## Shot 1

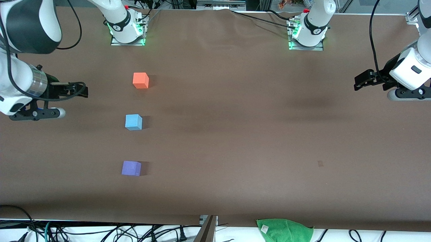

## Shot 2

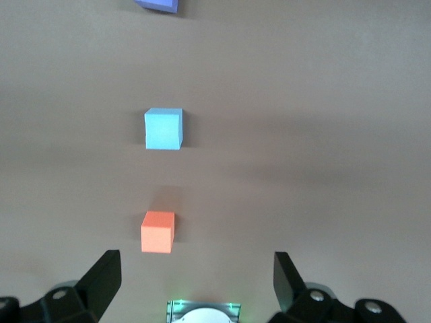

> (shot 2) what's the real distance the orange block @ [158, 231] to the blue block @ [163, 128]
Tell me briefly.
Just about 21.2 centimetres.
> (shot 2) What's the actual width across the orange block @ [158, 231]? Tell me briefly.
Maybe 6.8 centimetres.
